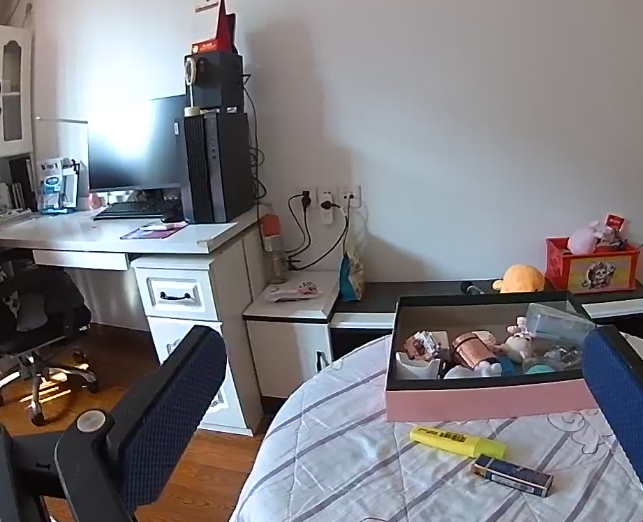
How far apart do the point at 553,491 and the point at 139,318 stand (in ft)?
7.16

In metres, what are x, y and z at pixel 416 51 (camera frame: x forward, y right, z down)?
(1.442, 0.338, -0.782)

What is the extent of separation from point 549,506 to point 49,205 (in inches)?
94.54

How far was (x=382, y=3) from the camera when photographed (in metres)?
1.42

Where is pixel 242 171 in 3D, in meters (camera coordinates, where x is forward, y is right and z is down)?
(1.545, -0.296, -0.321)

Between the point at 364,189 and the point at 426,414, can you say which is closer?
the point at 426,414

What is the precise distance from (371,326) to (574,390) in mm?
981

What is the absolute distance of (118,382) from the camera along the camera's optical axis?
180.3 centimetres

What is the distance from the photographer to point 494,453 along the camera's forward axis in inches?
14.95

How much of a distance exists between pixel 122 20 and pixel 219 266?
1.34 metres

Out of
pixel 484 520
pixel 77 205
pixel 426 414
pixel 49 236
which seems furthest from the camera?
pixel 77 205

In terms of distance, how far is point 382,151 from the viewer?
1.58m

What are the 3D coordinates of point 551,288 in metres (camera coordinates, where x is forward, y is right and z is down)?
(1.438, 0.848, 0.123)

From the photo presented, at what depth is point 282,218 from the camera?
68.08 inches

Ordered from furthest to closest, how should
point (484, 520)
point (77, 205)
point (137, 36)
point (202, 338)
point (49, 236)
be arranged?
point (77, 205) → point (137, 36) → point (49, 236) → point (484, 520) → point (202, 338)

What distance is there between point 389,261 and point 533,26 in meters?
1.10

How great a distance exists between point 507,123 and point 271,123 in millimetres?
921

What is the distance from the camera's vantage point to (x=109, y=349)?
2.10m

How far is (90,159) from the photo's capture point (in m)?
1.70

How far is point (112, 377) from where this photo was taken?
1.84 metres

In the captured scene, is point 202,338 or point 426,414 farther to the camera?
point 426,414

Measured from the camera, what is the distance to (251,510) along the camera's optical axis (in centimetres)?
36.9

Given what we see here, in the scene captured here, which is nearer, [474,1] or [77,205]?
[474,1]
